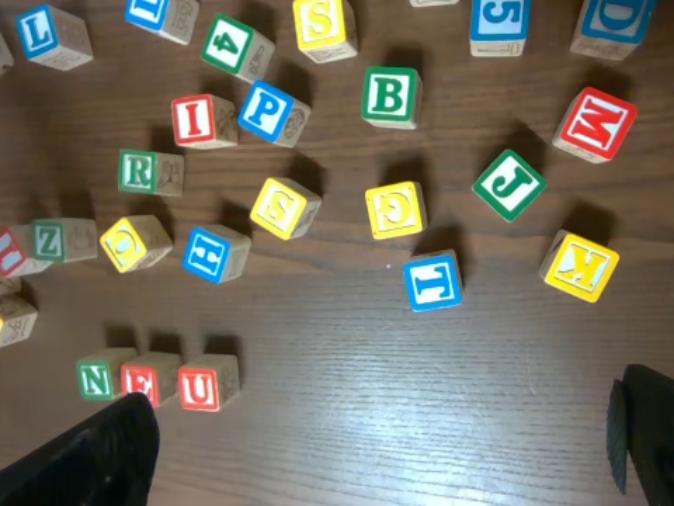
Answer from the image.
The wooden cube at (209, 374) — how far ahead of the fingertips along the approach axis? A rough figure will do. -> ~0.18 m
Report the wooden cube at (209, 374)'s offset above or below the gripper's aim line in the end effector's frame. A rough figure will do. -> 0.14 m down
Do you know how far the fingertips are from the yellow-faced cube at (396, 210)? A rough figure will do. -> ~0.18 m
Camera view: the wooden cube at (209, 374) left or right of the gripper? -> Left
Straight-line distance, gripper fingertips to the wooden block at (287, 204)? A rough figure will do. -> ~0.21 m
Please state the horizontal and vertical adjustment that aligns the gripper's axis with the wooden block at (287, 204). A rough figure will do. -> 0.05 m left and 0.02 m down
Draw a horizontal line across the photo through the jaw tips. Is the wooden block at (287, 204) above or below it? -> Above
